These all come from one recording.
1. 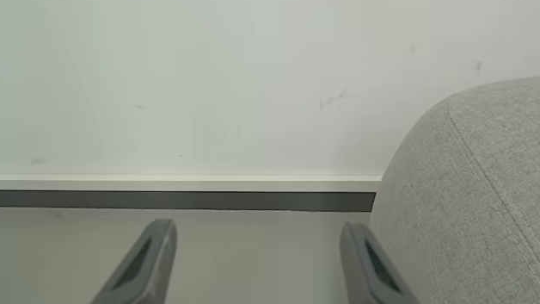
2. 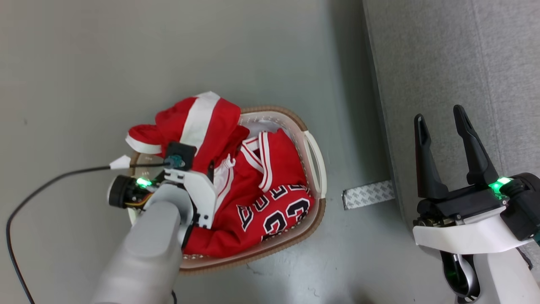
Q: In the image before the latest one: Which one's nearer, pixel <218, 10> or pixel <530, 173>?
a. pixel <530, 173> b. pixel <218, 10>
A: a. pixel <530, 173>
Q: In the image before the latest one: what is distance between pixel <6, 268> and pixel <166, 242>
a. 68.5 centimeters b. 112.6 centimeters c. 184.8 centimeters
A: a. 68.5 centimeters
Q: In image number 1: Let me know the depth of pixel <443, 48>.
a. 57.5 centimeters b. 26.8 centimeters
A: a. 57.5 centimeters
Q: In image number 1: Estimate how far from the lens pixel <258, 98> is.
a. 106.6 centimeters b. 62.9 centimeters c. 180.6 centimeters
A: b. 62.9 centimeters
